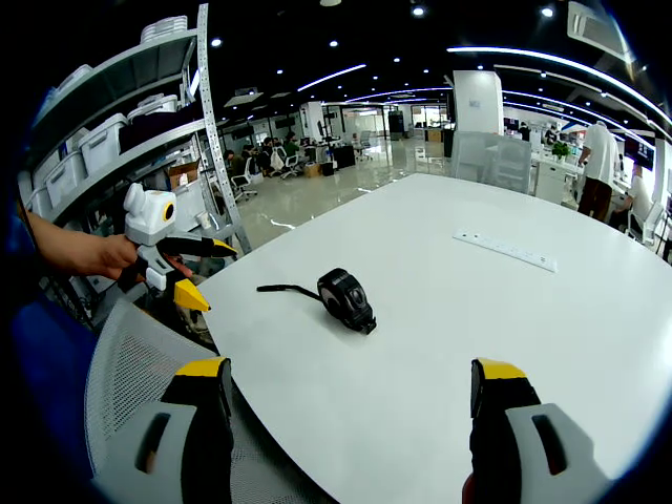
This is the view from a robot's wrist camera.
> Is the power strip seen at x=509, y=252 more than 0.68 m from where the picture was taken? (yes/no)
No
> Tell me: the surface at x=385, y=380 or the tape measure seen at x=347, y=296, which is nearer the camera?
surface at x=385, y=380
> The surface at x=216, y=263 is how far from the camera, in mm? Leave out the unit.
1314
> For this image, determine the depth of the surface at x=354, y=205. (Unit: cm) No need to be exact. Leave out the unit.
81
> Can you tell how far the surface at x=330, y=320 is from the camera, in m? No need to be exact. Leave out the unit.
0.37
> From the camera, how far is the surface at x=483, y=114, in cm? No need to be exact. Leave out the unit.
378
